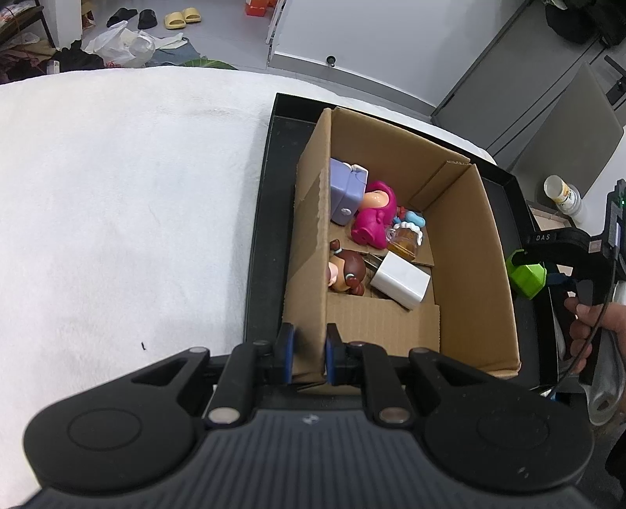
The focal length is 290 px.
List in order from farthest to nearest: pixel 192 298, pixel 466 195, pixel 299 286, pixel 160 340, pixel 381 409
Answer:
1. pixel 466 195
2. pixel 192 298
3. pixel 160 340
4. pixel 299 286
5. pixel 381 409

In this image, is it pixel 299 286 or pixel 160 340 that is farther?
pixel 160 340

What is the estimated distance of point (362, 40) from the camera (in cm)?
102.8

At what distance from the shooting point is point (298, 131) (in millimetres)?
328

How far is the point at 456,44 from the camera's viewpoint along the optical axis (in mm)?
968

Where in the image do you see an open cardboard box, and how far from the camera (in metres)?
[469,255], 0.239 metres

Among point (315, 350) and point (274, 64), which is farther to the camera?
point (274, 64)

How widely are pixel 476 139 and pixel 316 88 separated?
3.585 ft

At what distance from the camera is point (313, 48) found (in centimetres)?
107.6

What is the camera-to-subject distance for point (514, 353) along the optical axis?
163 millimetres

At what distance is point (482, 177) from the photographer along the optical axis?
1.357ft

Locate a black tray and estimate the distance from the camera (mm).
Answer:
(266,219), 261 mm

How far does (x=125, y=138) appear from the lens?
0.817ft

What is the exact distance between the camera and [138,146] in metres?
0.250

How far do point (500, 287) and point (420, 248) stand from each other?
10.8cm

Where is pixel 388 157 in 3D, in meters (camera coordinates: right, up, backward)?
(0.074, 0.098, -0.256)

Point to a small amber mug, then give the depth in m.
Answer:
[405,241], 0.272 m

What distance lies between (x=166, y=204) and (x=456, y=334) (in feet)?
0.940

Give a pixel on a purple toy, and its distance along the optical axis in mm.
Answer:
[346,188], 242 mm

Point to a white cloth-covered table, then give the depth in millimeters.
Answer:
(117, 195), 223 millimeters

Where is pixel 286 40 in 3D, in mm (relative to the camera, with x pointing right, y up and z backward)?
(-108, 996, -1033)

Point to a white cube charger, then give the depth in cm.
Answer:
[400,280], 24.3 cm

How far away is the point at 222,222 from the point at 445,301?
8.70 inches
